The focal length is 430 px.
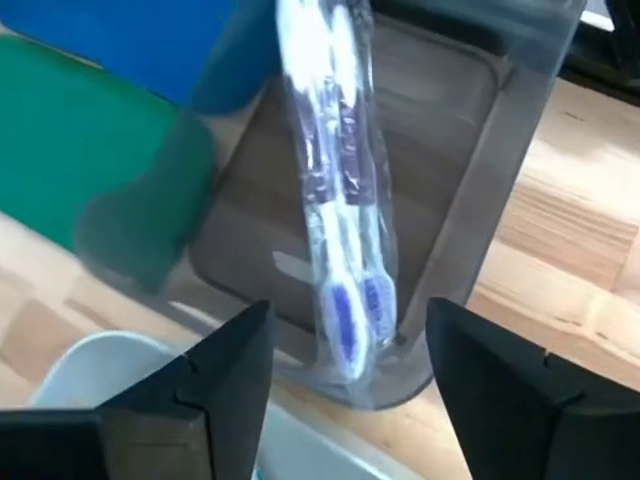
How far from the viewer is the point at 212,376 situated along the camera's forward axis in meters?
0.065

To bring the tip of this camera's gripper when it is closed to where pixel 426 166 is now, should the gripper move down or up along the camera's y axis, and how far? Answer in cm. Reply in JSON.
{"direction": "up", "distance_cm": 5.7}

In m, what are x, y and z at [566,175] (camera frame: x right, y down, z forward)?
(0.124, -0.033, 0.218)

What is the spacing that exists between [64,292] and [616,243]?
0.942 feet

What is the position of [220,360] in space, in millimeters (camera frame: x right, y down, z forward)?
(-16, 20, 71)

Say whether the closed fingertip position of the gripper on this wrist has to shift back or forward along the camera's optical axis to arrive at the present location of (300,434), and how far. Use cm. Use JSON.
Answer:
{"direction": "forward", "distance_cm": 4.8}

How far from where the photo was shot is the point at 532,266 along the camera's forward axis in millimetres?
212

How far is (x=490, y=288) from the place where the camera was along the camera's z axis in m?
0.212

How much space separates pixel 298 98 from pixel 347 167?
0.036m

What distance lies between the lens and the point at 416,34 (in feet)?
0.773

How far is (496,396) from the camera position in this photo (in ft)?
0.240

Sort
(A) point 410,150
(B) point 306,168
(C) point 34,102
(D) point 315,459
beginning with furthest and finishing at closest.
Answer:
(C) point 34,102, (A) point 410,150, (D) point 315,459, (B) point 306,168

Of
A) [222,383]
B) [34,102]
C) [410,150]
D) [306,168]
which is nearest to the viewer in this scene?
[222,383]

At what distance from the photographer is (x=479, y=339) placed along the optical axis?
8.0 centimetres

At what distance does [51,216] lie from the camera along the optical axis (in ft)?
0.784

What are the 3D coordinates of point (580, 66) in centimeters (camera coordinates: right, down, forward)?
(12.9, -8.6, 21.2)

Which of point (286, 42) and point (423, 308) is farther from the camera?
point (423, 308)

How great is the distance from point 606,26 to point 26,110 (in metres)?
0.318

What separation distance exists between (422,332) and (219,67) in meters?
0.182

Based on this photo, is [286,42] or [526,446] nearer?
[526,446]

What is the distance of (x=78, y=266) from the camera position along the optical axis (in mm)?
234

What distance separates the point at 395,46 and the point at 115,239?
0.187 meters

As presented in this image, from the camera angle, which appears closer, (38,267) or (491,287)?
(491,287)

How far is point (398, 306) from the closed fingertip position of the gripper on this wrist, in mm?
110

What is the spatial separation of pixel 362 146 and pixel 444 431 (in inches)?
5.45

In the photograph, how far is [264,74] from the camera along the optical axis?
241 mm

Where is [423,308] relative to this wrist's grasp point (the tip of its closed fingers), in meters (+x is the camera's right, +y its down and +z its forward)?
(0.041, 0.016, 0.103)
